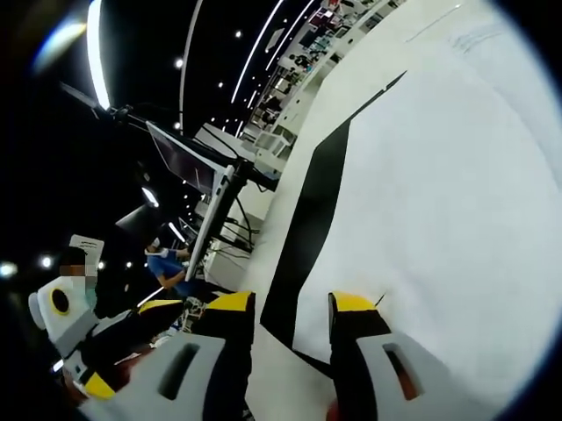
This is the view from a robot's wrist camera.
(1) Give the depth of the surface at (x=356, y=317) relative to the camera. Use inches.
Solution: 3 inches
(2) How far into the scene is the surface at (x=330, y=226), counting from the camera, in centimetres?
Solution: 18 centimetres
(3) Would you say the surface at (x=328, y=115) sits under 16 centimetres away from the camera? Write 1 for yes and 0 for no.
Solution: 0
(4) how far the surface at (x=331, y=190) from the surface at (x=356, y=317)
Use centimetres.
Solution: 16 centimetres
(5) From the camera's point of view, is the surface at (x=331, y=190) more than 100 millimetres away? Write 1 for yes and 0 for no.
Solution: 1
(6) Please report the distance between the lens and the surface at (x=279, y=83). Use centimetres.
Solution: 439 centimetres
